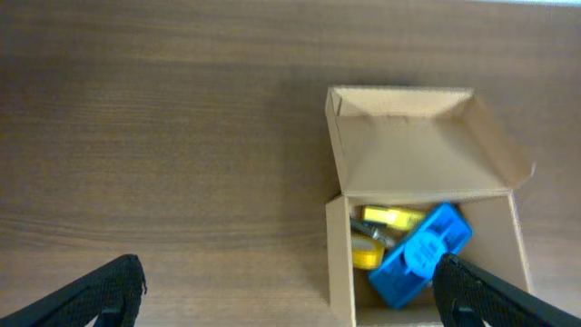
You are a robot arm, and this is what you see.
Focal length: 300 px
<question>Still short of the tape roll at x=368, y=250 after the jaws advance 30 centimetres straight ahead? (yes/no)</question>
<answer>no</answer>
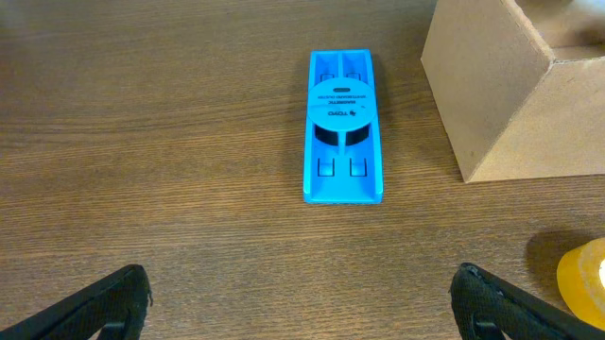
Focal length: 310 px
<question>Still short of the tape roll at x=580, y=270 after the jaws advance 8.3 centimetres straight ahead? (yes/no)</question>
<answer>no</answer>
